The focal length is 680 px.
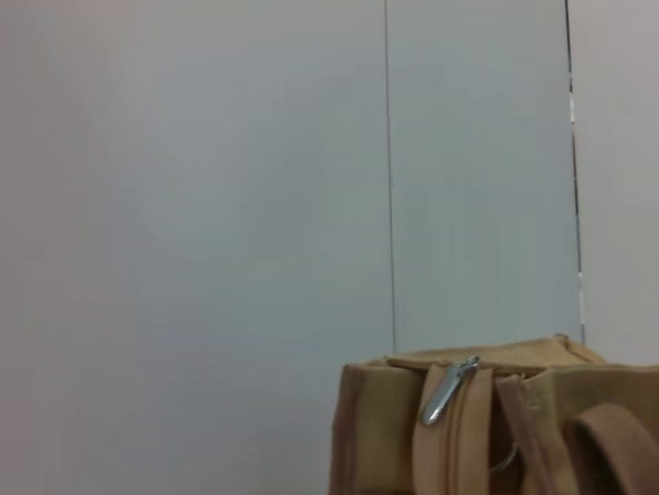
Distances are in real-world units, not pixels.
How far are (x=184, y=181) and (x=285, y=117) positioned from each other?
122mm

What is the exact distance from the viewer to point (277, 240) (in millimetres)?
586

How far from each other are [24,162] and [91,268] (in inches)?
3.21

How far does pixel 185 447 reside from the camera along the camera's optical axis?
51.6cm

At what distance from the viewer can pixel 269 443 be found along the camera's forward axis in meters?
0.578

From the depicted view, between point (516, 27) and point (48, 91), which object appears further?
point (516, 27)

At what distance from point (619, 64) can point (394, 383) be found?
2.679 feet

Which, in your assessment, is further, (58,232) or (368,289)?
(368,289)

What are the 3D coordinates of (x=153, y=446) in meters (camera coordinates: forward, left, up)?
(0.496, 0.128, -0.145)

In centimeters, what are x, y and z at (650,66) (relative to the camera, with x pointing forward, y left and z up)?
(94.1, -43.4, 24.6)

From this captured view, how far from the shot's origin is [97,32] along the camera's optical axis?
465mm

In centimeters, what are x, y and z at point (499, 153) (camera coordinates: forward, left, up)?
(86.5, -21.4, 11.8)

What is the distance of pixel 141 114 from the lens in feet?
1.605

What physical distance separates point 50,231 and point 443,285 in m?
0.460

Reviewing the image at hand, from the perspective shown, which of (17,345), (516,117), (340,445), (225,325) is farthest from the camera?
(516,117)

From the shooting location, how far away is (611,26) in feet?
3.179

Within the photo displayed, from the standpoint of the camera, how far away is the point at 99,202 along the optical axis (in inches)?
18.35

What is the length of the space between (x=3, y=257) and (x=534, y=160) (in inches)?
27.98

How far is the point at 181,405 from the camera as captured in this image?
514 mm

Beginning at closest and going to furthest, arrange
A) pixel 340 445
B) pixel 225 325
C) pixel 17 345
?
pixel 340 445, pixel 17 345, pixel 225 325

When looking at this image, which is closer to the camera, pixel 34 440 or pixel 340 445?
pixel 340 445

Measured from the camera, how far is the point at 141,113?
19.26 inches

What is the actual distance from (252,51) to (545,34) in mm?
550
